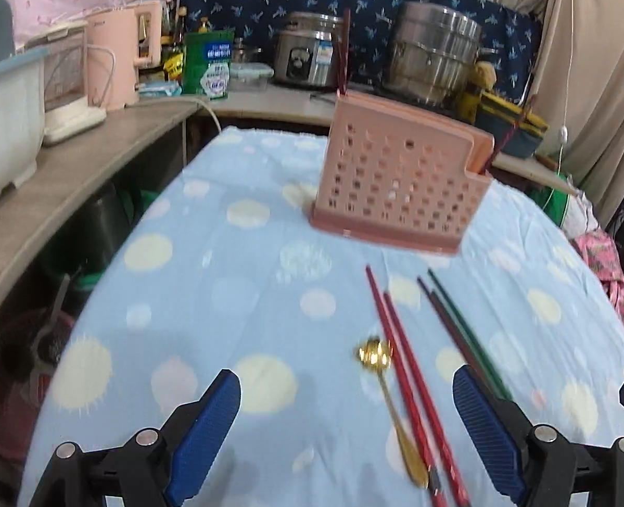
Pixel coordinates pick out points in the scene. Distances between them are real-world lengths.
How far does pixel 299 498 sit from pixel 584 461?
0.16 metres

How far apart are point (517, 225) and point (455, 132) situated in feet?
1.02

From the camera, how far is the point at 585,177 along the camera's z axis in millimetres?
1044

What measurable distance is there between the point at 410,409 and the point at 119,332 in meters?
0.23

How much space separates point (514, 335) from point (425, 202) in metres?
0.17

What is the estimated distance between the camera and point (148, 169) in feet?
2.31

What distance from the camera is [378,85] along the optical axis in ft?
3.05

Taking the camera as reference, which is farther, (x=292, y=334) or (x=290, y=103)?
(x=290, y=103)

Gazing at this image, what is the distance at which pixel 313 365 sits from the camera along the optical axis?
8.85 inches

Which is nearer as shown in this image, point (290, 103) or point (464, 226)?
point (464, 226)

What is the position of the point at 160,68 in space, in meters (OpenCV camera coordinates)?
(-0.460, -0.551, 0.758)

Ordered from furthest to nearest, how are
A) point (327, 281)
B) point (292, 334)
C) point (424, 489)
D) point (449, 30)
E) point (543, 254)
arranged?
point (449, 30), point (543, 254), point (327, 281), point (292, 334), point (424, 489)

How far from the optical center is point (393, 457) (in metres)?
0.17

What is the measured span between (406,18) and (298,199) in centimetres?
75.2

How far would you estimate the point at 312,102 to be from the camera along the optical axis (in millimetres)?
790

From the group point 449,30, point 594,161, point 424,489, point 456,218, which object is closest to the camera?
point 424,489

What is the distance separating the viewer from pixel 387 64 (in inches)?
33.43

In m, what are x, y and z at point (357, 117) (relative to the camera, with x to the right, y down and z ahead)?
(0.039, -0.126, 0.276)

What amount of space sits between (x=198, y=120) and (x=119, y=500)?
0.80 m

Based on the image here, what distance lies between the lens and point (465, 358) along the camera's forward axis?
244 millimetres

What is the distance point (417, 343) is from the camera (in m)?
0.25

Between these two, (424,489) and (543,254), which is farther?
(543,254)

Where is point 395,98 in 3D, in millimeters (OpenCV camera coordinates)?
(236, -466, 849)
